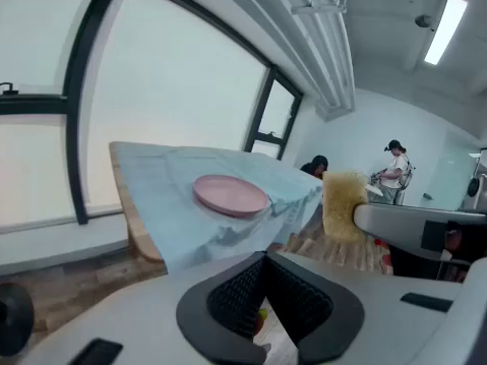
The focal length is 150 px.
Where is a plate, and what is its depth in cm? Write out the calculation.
Pixel: (232, 196)
Opposite edges: (194, 183), (265, 207)
Span in pixels = √((265 - 194)² + (207 - 183)²) = 75 px
Physical span ≈ 24.3 cm
Distance from the camera = focal length · physical span / span in pixels = 150 · 24.3 / 75 = 48.6 cm
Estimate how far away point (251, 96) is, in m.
1.629
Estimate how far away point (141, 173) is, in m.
0.441
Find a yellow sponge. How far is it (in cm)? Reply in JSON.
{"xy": [345, 192], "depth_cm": 12.9}
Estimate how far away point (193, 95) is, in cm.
114.3
